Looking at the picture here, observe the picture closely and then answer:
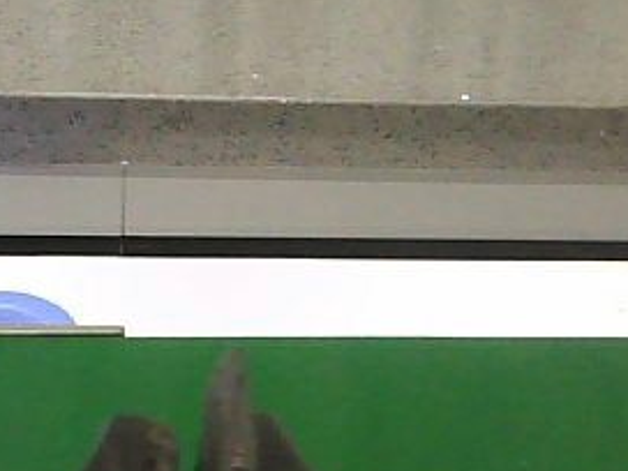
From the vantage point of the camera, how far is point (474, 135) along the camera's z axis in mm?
603

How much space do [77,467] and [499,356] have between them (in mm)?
164

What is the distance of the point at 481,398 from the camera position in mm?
410

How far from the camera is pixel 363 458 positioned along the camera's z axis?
0.38m

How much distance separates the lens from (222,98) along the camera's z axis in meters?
0.58

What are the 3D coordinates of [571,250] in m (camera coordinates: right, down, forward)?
(0.143, 0.008, 0.653)

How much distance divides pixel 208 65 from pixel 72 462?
302 millimetres

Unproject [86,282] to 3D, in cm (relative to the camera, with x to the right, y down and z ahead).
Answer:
(-12.0, 2.5, 59.1)

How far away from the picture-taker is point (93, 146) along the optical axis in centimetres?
57.7

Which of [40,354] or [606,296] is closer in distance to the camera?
[40,354]

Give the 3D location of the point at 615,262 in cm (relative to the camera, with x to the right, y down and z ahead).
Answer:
(16.6, 1.5, 65.3)

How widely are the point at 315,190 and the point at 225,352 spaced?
195mm

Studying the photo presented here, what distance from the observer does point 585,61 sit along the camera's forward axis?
674mm

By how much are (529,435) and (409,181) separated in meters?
0.24

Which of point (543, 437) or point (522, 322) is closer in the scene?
point (543, 437)

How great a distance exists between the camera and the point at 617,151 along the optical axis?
0.62 meters

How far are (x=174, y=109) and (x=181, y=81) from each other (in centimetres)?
2.3

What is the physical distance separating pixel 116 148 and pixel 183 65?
67 mm

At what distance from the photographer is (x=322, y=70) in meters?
0.63

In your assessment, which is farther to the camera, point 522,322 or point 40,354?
point 522,322

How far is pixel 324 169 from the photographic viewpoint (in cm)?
60.4
